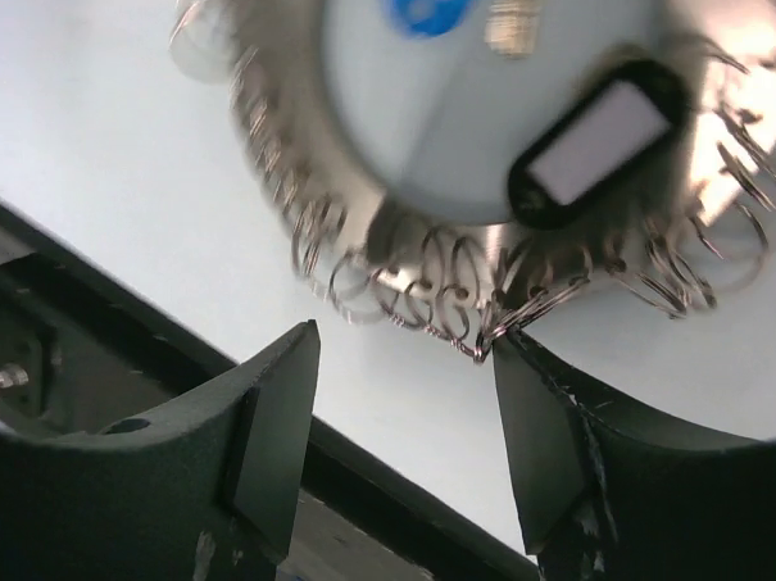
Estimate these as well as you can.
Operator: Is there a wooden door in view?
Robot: No.
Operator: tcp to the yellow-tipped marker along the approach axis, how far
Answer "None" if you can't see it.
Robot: None
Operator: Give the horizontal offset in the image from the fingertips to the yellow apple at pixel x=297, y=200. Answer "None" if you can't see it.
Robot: None
